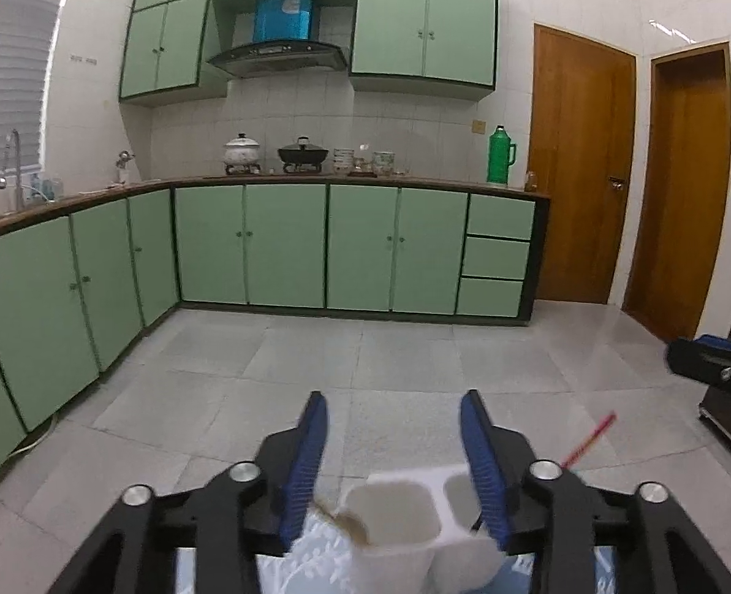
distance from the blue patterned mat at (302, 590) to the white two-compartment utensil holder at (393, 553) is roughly 14 cm
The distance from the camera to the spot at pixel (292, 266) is 206 cm.
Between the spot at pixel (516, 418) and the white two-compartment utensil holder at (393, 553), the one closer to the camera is the white two-compartment utensil holder at (393, 553).
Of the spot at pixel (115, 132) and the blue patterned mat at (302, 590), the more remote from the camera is the spot at pixel (115, 132).
